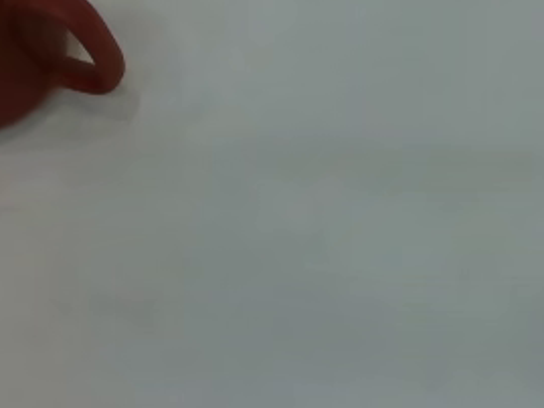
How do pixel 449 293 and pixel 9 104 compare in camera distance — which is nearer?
pixel 449 293

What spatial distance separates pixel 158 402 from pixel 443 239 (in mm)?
140

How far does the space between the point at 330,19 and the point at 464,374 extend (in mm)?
198

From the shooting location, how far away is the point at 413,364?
19.82 inches

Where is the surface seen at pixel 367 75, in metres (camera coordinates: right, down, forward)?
(0.045, -0.061, 0.583)

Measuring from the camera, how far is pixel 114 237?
549 mm

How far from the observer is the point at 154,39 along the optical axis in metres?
0.60

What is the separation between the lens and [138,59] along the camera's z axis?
1.963 feet

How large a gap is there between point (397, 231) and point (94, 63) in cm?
15.6

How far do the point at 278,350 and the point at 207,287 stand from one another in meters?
0.04

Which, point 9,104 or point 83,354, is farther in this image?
point 9,104

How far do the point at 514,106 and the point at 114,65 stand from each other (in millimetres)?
183

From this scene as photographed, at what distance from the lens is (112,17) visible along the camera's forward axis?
61.3 cm

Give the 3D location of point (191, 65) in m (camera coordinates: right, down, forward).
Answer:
(-0.038, -0.066, 0.595)

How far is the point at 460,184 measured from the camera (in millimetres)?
547

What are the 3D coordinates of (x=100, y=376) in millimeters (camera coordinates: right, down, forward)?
(-70, 71, 515)

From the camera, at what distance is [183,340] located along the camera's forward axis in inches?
20.44

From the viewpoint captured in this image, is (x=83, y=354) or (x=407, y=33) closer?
(x=83, y=354)

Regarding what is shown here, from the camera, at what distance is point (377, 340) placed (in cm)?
51.0

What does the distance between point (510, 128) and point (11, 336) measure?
238 mm

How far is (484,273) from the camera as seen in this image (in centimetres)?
52.2
